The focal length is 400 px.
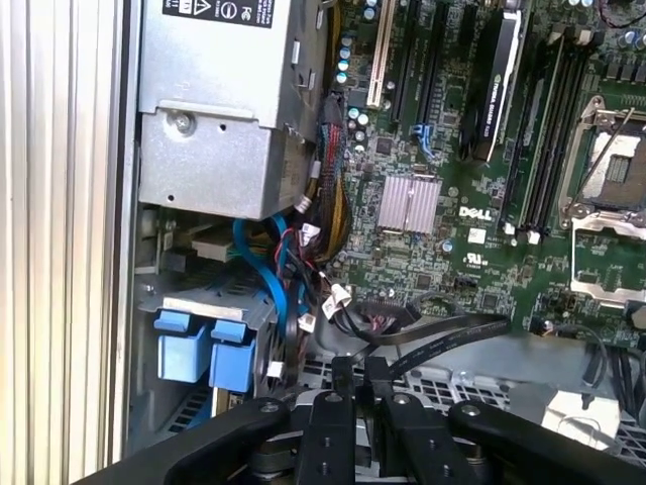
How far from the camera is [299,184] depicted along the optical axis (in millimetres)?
295

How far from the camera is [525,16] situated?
23.0 cm

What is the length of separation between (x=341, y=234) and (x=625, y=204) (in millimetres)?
228

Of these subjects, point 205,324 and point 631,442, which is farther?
point 631,442

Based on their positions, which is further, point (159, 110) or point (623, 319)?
point (623, 319)

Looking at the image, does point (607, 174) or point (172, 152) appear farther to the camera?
point (607, 174)

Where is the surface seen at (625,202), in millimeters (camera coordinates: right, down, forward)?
(234, -34, 307)

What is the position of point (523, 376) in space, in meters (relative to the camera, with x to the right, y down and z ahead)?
(0.181, 0.117, 0.358)

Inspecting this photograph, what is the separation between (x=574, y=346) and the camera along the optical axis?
1.139 ft

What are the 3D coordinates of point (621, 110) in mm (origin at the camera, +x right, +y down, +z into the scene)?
(224, -102, 297)

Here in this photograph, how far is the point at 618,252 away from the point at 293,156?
27.3 centimetres

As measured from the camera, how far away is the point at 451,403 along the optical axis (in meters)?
0.325

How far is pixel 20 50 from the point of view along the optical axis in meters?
0.176

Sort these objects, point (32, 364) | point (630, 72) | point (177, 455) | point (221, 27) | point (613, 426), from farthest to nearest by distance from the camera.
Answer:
point (630, 72)
point (613, 426)
point (32, 364)
point (221, 27)
point (177, 455)

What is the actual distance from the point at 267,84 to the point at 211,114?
3.0cm

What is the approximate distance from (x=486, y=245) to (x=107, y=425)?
11.48 inches

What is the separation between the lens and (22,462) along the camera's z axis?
21.6cm

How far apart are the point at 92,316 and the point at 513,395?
0.979 ft

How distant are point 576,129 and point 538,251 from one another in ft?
0.317

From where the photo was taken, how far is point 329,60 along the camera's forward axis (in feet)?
0.968

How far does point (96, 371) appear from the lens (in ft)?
0.675

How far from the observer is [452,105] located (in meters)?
0.306

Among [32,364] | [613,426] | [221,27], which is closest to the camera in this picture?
[221,27]
